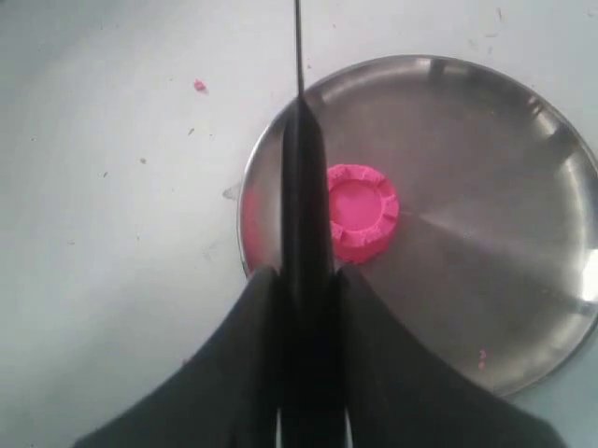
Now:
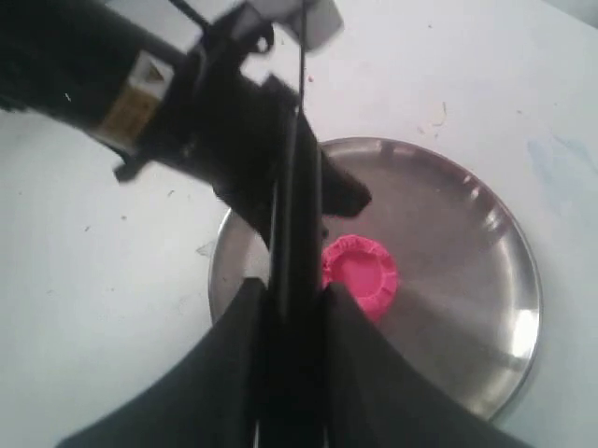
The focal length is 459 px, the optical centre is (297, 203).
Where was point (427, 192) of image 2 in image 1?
[480, 117]
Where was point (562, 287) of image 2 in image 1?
out of view
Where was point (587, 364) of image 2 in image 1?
out of view
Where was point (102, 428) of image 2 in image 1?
on the gripper
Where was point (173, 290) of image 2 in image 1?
[200, 237]
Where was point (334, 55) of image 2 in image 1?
out of view
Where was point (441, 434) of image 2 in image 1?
on the gripper
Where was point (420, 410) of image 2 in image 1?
on the gripper
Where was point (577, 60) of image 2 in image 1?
out of view
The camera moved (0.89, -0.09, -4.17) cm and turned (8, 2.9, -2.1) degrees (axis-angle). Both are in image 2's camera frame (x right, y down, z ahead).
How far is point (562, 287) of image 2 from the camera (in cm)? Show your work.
In image 1: out of view, so can't triangulate
Estimated depth ≈ 37.7 cm
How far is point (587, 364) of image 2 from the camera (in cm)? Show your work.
In image 1: out of view, so can't triangulate
Estimated depth ≈ 34.8 cm
